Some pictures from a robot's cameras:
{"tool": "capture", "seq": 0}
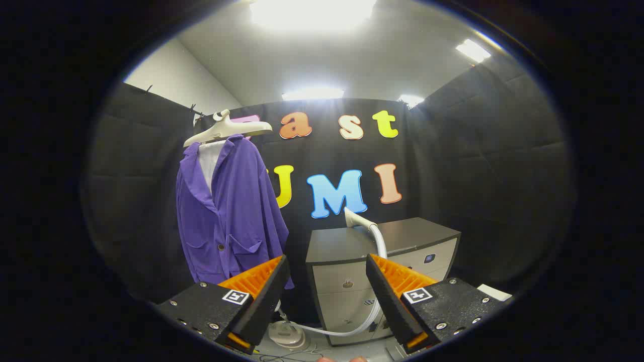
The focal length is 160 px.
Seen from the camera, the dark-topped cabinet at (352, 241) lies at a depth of 53.1 centimeters.
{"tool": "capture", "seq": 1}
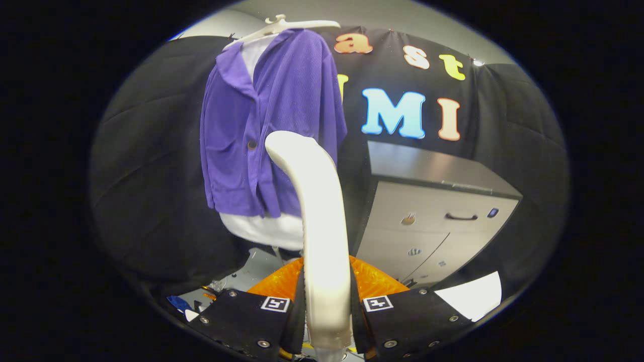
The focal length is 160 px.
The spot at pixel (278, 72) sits 25.5 centimeters from the camera.
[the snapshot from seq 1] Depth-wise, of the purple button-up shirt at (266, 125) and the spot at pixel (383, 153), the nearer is the purple button-up shirt at (266, 125).
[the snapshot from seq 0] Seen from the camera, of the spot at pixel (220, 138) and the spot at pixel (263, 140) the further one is the spot at pixel (263, 140).
